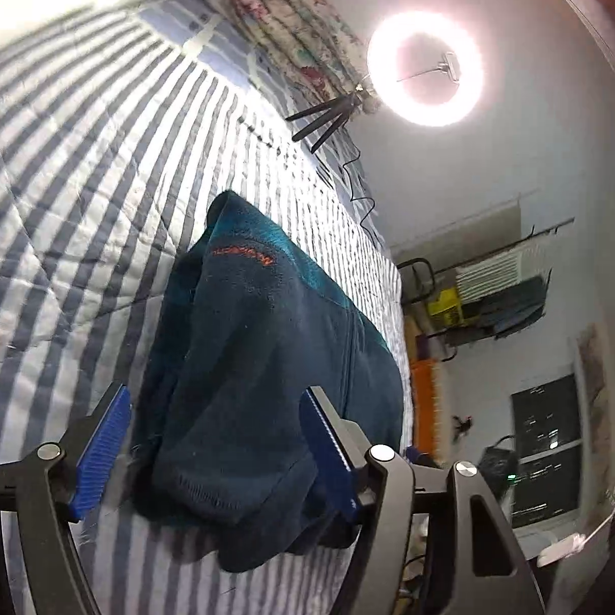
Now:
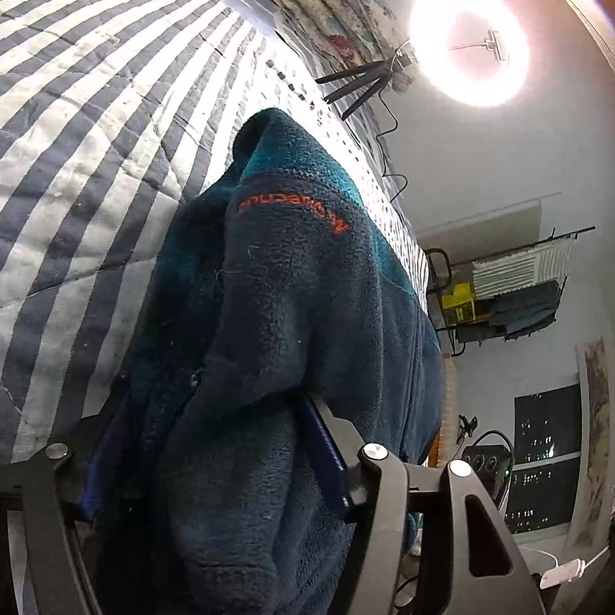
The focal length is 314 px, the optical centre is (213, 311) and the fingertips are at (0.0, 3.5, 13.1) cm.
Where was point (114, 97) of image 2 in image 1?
[128, 188]
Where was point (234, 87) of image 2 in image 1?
[210, 154]
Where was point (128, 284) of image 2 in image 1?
[149, 310]
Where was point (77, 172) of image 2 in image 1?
[115, 245]
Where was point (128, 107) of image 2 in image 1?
[138, 194]
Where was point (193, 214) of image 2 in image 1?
[184, 265]
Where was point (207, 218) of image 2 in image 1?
[194, 266]
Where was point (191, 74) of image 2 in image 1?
[177, 153]
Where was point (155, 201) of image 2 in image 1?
[160, 258]
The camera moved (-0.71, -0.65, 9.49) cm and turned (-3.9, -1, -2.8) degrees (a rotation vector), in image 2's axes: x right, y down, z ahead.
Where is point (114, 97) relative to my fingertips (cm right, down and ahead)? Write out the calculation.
Same point in image 1: (128, 188)
Lens distortion: too large to triangulate
Depth by eye ≈ 12.9 cm
Right of the camera ≈ -5.1 cm
Down from the camera ≈ -11.0 cm
Offset = (right, down, depth) - fingertips = (-5.1, -11.0, 12.9) - (0.0, 3.5, 13.1) = (-5.1, -14.5, -0.2) cm
Between the fingers? no
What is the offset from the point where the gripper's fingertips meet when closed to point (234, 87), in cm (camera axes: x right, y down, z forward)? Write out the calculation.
Same point in image 1: (210, 154)
Lens distortion: too large to triangulate
Depth by eye ≈ 21.8 cm
Right of the camera ≈ 1.8 cm
Down from the camera ≈ -19.1 cm
Offset = (right, down, depth) - fingertips = (1.8, -19.1, 21.8) - (0.0, 3.5, 13.1) = (1.8, -22.6, 8.7) cm
Between the fingers? no
